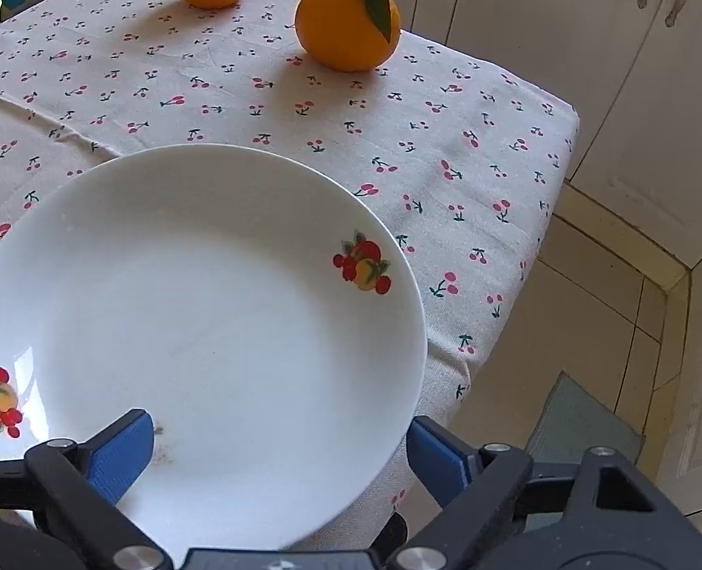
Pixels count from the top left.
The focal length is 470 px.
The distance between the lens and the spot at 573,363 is 88.5 centimetres.
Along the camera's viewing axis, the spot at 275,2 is 41.1 centimetres out.
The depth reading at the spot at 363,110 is 32.3 centimetres.
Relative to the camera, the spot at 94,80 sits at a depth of 31.3 centimetres.
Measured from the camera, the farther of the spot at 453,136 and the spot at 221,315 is the spot at 453,136.
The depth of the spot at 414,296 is 17.6 centimetres.
